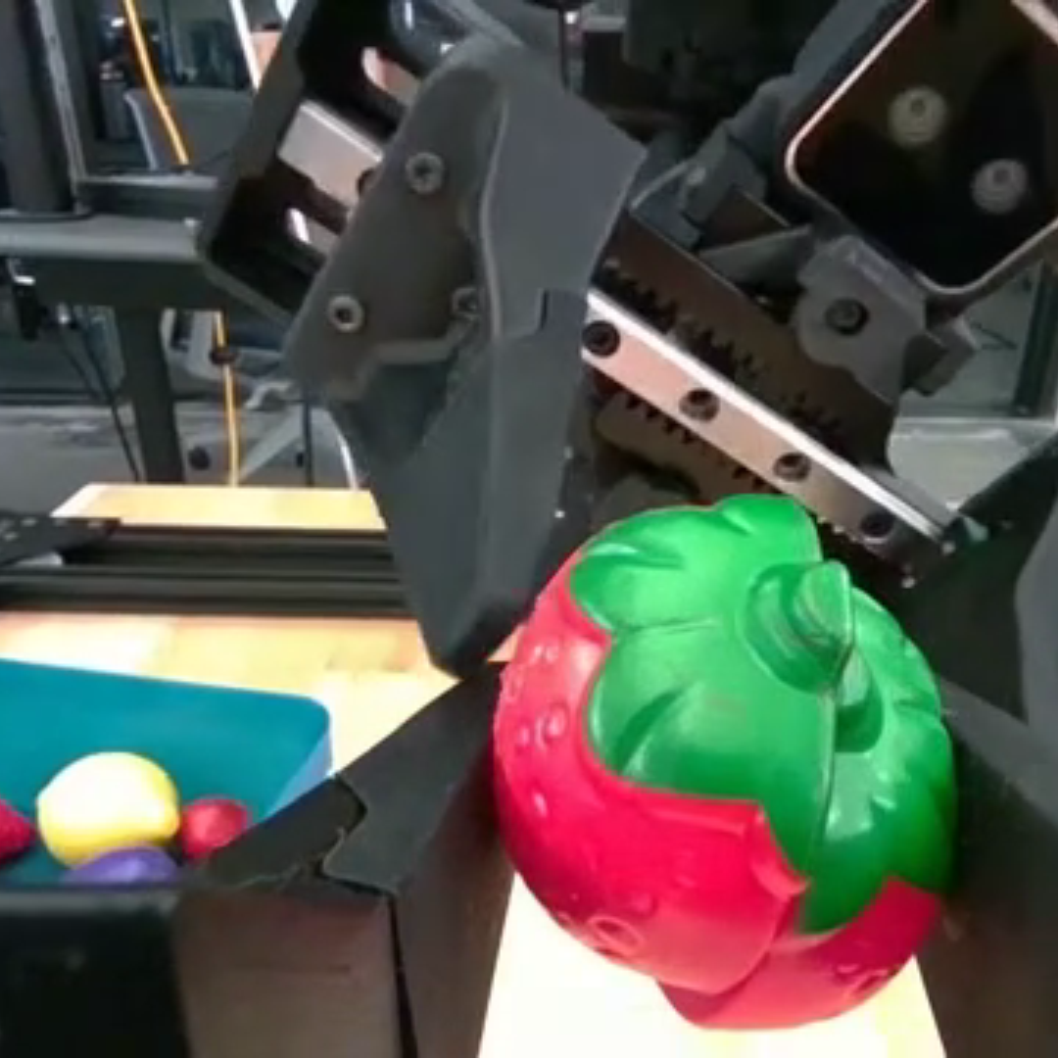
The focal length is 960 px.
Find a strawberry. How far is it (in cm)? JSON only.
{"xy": [727, 768], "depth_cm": 7.2}
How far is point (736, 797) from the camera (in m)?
0.071
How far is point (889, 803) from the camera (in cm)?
7.6
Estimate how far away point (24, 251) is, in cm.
80.1
